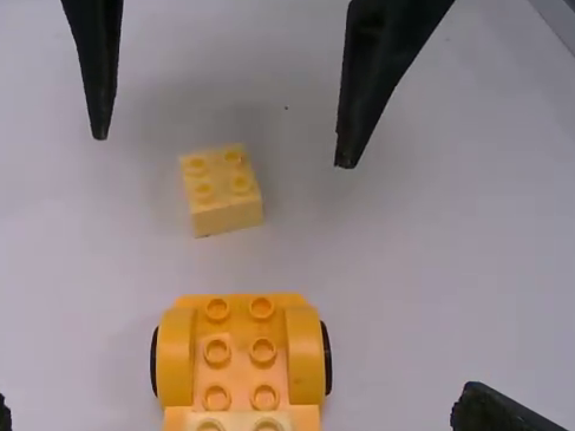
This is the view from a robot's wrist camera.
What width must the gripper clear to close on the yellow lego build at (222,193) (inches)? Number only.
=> 1.3
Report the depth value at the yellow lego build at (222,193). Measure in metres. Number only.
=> 0.205
